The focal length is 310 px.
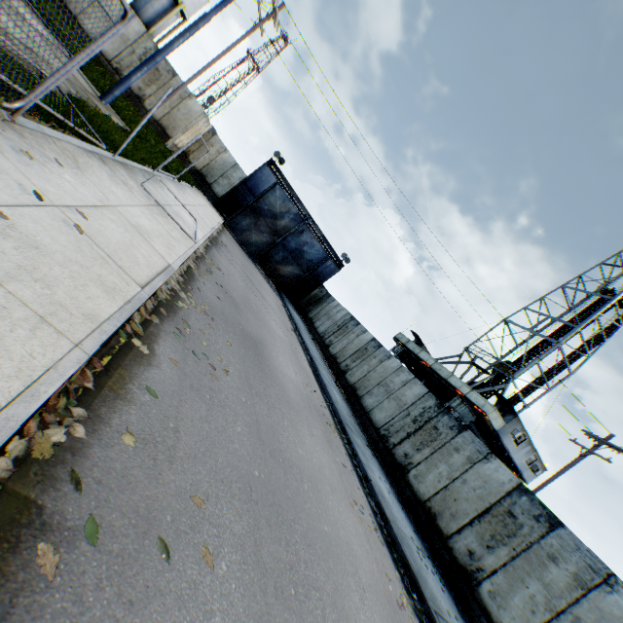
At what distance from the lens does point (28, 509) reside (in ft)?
5.74

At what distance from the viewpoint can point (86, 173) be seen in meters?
5.36

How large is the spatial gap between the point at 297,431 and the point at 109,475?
15.6 ft

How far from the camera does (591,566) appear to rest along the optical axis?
285 inches

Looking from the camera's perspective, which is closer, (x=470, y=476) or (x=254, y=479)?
(x=254, y=479)

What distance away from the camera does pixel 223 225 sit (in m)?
24.0

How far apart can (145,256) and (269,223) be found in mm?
22411

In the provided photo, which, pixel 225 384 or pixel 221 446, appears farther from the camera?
pixel 225 384

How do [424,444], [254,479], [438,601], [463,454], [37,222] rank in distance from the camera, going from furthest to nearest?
[424,444] > [463,454] > [438,601] > [254,479] > [37,222]

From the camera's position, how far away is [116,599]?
183 centimetres

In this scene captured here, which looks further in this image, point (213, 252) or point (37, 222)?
point (213, 252)

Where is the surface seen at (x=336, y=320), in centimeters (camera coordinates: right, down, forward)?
(192, 72, 2411)

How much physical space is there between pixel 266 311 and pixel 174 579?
11947 mm

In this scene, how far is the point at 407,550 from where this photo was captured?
7238mm

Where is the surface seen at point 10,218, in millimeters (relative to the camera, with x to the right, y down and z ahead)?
(-2696, -832, 2787)

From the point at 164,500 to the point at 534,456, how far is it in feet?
94.5

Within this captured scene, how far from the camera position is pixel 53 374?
221cm

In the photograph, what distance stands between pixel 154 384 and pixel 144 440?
30.8 inches

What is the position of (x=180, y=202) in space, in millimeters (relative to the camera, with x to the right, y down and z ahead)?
(-4988, -4135, 11867)

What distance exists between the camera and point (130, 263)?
4.54 m

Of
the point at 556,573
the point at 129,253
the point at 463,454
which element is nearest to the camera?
the point at 129,253

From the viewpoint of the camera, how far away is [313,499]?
5.14 metres

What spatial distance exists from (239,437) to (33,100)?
5.45m
